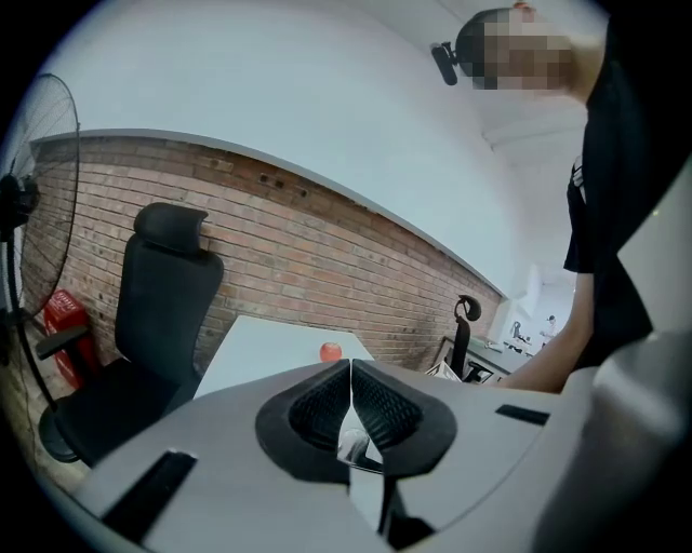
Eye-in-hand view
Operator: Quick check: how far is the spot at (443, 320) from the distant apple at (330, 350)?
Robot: 125.6 cm
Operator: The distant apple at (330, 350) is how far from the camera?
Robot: 54.7 cm
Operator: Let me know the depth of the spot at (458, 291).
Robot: 138.9 cm
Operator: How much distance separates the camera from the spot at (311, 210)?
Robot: 74.2 cm
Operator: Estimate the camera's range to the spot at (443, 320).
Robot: 136.7 cm
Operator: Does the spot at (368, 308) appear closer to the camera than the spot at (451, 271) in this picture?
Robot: yes
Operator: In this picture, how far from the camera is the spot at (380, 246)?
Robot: 93.3 cm
